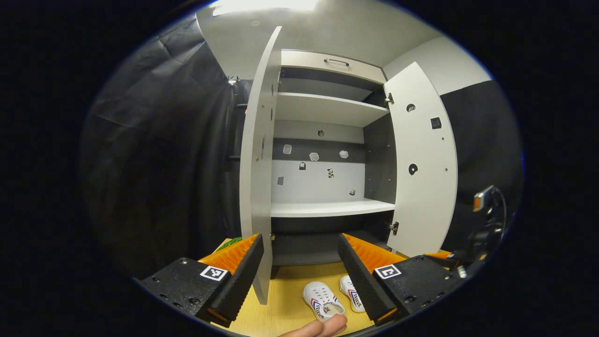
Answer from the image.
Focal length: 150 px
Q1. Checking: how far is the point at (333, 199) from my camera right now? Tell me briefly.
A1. That's 26.6 inches.

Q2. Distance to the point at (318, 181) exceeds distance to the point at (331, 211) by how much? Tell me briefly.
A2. The point at (318, 181) is 9.5 inches farther back.

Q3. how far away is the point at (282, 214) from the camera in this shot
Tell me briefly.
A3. About 15.6 inches from the camera.

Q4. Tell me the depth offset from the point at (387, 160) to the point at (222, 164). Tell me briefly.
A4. Roughly 14.3 inches farther from the camera.

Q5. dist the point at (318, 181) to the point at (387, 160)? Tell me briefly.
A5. Close to 12.6 inches.

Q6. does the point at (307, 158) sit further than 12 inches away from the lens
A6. yep

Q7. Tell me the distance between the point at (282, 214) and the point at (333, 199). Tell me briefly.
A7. Looks like 13.7 inches.

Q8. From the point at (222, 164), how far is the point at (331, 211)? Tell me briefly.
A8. About 30.4 inches.

